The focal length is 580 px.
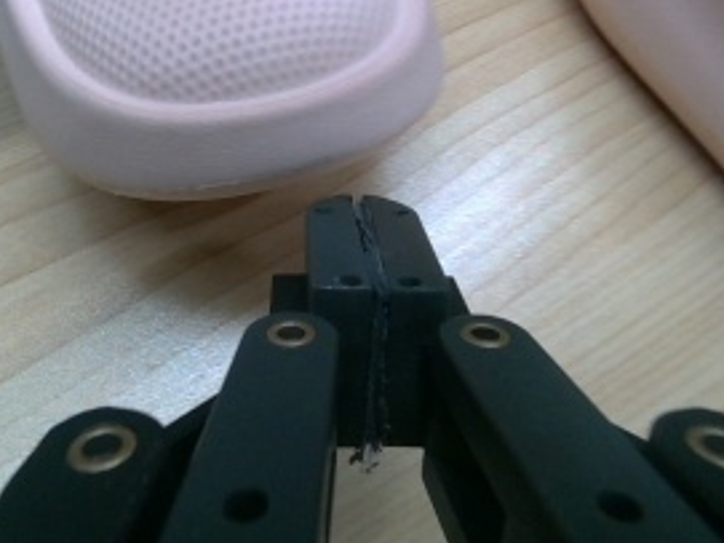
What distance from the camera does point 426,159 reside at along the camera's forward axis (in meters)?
0.149

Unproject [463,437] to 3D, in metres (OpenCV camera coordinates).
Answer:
(0.013, 0.021, 0.076)

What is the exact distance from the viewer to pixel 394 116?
0.344 feet

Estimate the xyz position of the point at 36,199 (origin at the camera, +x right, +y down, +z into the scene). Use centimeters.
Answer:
(-7.5, -1.7, 12.8)

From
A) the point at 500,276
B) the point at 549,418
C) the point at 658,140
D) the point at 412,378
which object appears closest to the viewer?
the point at 549,418

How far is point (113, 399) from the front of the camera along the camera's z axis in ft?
0.372

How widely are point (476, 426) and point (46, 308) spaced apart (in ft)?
0.314

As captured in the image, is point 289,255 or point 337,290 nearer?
point 337,290

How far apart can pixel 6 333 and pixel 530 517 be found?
108 mm

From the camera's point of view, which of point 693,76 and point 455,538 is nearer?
point 455,538

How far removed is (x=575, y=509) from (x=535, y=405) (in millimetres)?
14

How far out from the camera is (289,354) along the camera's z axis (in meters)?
0.072

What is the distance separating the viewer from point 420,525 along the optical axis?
114 mm

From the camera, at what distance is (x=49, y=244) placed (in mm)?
124

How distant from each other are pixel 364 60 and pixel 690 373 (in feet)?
0.331

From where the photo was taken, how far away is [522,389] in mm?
68

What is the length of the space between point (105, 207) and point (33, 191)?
17mm

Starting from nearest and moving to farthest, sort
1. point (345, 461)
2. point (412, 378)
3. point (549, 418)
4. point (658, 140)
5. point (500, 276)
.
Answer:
1. point (549, 418)
2. point (412, 378)
3. point (345, 461)
4. point (500, 276)
5. point (658, 140)

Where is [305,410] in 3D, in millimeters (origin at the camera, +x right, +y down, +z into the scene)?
(-6, 15, 63)

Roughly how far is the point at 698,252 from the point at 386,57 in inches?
3.89

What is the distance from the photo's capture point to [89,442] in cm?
6.0

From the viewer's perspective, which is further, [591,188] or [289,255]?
[591,188]

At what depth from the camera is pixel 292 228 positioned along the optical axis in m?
0.136
